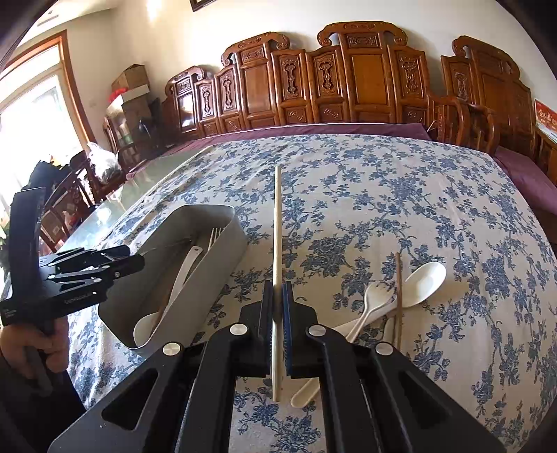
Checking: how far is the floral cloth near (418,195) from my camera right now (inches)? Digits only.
11.5
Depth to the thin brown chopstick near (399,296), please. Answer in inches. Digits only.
7.0
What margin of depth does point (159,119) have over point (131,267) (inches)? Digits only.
57.3
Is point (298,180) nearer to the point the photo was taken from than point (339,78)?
yes
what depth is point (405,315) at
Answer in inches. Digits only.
6.6
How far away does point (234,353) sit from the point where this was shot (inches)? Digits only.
2.7
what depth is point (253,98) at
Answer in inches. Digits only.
47.9
